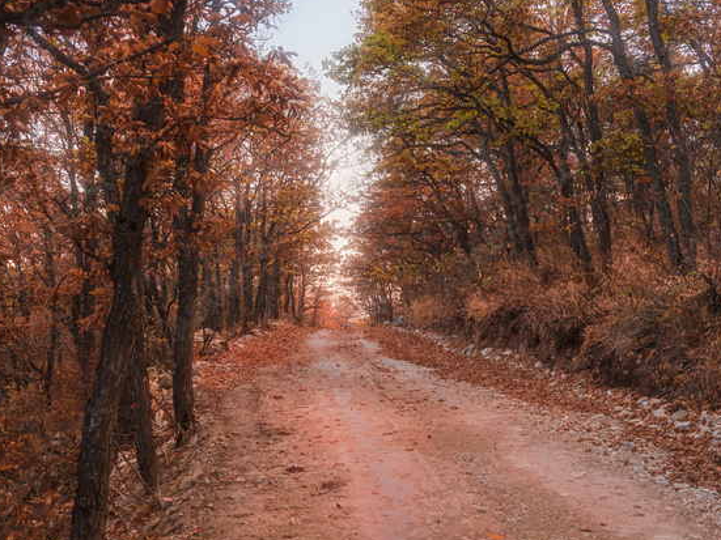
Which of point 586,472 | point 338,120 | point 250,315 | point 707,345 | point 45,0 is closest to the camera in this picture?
point 45,0

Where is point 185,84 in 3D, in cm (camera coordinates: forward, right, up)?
(613, -183, 195)

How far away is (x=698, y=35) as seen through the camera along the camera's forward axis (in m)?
11.9

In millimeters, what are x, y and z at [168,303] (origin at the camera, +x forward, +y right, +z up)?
(13130, -4275, -747)

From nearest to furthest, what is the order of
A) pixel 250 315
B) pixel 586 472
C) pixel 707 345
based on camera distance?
pixel 586 472, pixel 707 345, pixel 250 315

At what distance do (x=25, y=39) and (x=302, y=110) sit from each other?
2.30m

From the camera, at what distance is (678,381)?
749cm

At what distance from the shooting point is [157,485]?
24.1 feet

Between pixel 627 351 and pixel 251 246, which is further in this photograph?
pixel 251 246

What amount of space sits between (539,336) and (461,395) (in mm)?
2794

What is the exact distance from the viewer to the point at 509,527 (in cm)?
504

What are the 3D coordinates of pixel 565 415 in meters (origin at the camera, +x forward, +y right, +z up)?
(8.21, 2.87, -2.02)

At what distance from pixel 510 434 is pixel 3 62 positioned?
6.72 m

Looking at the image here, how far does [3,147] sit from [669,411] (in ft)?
24.6

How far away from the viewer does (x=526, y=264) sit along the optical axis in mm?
15875

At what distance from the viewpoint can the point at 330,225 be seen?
2959cm

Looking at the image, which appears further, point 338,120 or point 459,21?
point 338,120

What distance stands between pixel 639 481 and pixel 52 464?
29.3 feet

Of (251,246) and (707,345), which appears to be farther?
(251,246)

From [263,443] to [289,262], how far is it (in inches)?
901

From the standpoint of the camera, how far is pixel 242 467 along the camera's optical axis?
23.9 feet

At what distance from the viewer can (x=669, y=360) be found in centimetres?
792

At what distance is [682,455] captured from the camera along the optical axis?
20.0 ft
